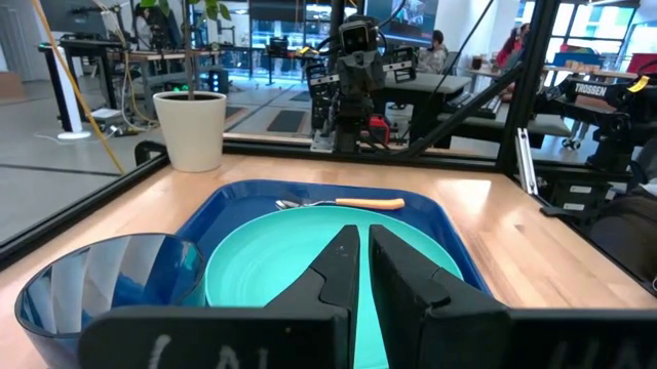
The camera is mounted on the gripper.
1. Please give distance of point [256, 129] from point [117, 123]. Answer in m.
1.670 m
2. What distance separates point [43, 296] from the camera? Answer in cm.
18.3 cm
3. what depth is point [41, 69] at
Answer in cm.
516.8 cm
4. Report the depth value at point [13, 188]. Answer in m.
2.396 m
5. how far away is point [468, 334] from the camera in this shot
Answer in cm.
4.3 cm
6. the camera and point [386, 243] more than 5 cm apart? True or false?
true
